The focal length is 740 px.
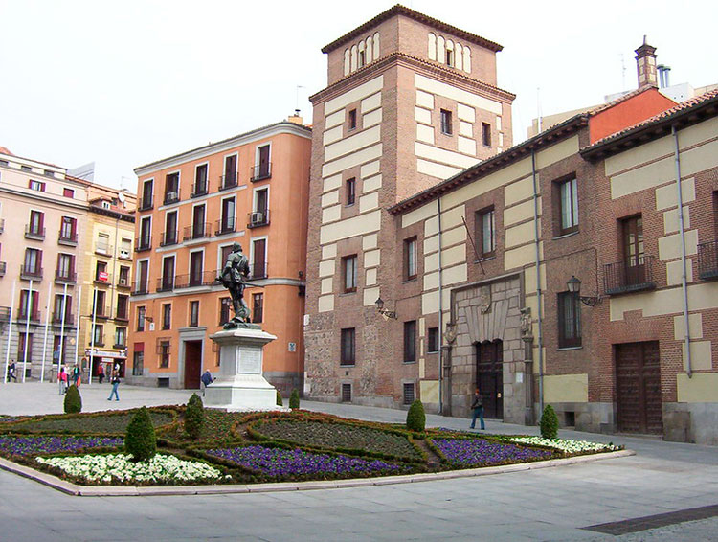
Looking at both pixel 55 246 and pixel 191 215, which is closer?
pixel 191 215

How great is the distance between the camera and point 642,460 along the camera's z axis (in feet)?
55.2

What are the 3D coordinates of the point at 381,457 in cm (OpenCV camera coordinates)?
(45, 374, 1498)

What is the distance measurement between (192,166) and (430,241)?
24.1 meters

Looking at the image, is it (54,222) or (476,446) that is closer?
(476,446)

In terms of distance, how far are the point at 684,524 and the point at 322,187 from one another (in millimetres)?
33491

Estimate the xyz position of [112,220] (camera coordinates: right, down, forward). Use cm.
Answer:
(-2350, -479, 7100)

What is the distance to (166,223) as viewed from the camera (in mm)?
53219

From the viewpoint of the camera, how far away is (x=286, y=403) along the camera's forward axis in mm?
37500

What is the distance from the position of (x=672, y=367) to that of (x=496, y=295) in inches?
344

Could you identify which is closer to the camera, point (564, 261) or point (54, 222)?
point (564, 261)

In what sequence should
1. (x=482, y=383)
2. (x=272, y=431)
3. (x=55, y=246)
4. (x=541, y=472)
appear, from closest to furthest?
(x=541, y=472), (x=272, y=431), (x=482, y=383), (x=55, y=246)

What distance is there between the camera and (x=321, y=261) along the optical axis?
4088cm

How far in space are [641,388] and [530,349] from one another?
16.0 feet

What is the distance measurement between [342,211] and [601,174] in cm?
1803

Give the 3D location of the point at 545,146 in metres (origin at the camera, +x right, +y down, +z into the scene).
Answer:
(6.71, -4.47, 26.84)

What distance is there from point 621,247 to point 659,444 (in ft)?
20.5

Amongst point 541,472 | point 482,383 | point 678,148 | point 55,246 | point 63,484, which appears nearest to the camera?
point 63,484

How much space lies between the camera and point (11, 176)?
63.0 metres

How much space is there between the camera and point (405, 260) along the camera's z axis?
35.7 meters

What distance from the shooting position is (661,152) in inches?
872

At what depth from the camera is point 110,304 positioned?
71.2 m

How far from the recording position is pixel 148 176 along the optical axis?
5503 centimetres
